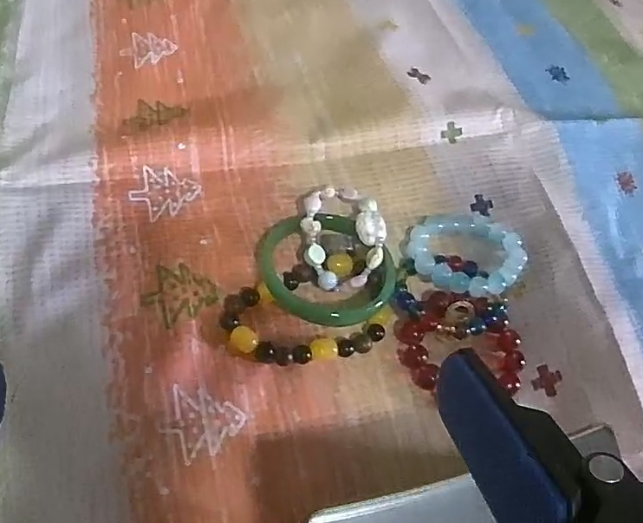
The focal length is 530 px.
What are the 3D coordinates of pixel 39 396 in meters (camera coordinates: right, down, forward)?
(-0.134, 0.070, 0.229)

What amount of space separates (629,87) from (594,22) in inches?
3.83

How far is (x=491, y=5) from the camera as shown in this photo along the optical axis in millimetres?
444

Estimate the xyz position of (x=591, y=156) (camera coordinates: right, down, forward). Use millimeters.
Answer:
(209, -73, 364)

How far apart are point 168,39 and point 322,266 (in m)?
0.212

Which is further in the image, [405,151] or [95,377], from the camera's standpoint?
[405,151]

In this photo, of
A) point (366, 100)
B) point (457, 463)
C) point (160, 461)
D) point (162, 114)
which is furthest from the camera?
point (366, 100)

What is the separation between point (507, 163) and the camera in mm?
347

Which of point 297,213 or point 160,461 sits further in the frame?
point 297,213

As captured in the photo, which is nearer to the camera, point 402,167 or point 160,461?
point 160,461

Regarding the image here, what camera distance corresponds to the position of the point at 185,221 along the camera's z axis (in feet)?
0.960

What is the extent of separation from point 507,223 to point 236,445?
0.690 feet

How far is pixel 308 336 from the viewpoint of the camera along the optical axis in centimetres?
27.6

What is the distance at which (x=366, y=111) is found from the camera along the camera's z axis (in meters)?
0.349

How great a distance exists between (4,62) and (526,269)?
0.393m

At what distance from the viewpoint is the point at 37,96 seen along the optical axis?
1.040 ft

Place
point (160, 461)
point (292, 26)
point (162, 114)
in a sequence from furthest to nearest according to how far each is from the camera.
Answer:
point (292, 26), point (162, 114), point (160, 461)

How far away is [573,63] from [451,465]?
14.18 inches

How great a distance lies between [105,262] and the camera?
27.1cm

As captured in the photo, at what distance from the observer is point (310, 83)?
1.174 ft

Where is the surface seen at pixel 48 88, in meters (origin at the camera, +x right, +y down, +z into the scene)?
(-0.189, -0.120, 0.322)

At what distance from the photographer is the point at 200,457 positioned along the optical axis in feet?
0.760

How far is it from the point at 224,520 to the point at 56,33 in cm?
36.0
